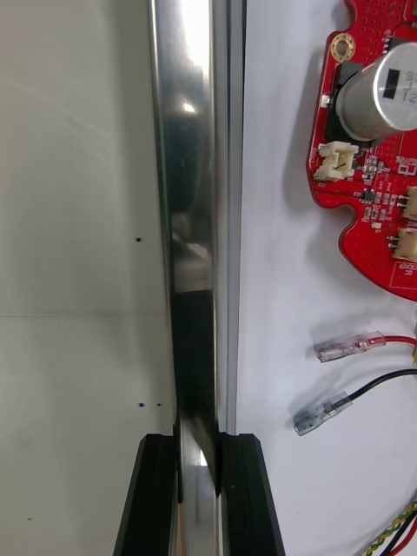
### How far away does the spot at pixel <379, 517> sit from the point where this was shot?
18.7 cm

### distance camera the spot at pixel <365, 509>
18.4 cm

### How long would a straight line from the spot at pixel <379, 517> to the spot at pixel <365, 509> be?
1.1 cm

